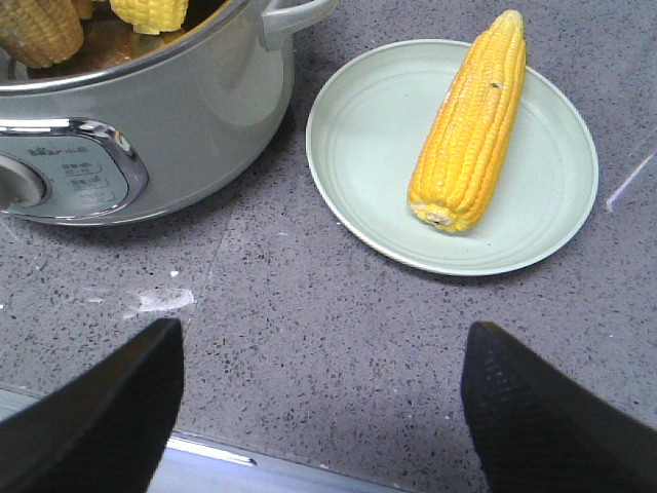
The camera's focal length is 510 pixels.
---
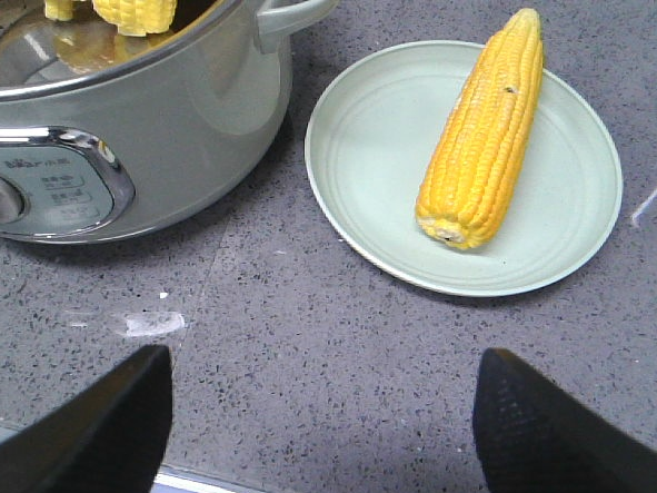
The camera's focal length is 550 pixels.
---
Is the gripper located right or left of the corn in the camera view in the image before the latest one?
left
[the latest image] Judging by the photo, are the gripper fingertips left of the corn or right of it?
left
